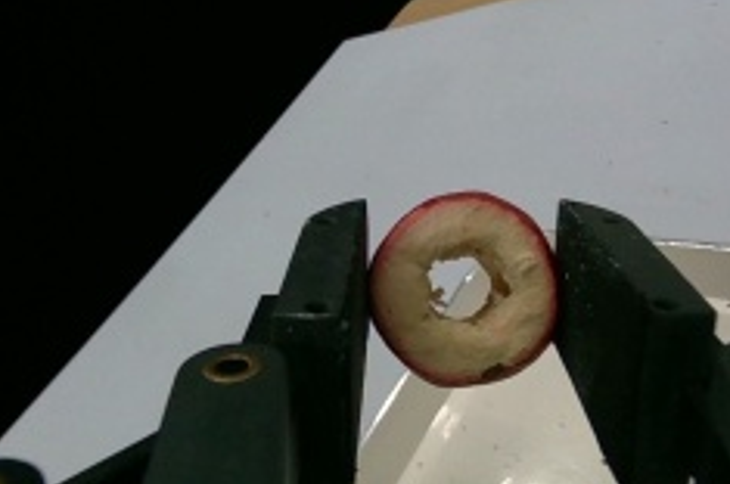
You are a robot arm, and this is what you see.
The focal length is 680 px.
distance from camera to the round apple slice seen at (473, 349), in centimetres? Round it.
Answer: 8
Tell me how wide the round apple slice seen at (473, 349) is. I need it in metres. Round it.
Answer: 0.02
